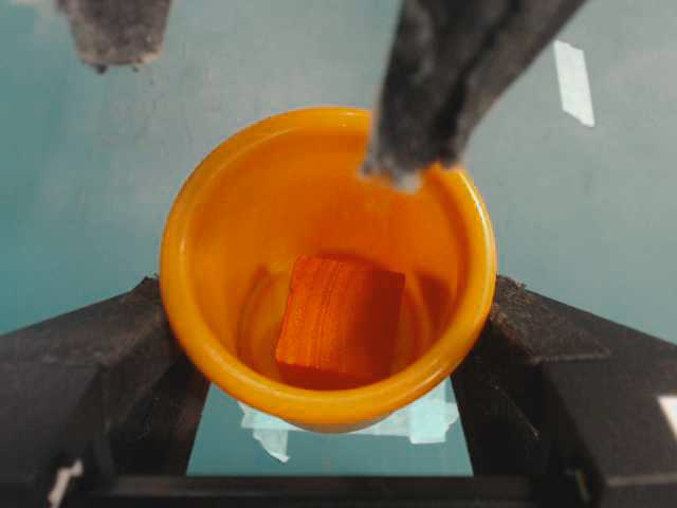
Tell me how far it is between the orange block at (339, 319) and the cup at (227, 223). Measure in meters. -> about 0.029 meters
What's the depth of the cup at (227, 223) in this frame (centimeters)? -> about 13.0 centimeters
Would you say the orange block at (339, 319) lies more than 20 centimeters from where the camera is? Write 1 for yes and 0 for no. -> 0
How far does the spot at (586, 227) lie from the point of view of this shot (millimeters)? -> about 251 millimeters
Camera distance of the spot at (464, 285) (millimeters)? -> about 111 millimeters
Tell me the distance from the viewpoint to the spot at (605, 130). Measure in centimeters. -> about 26.7 centimeters
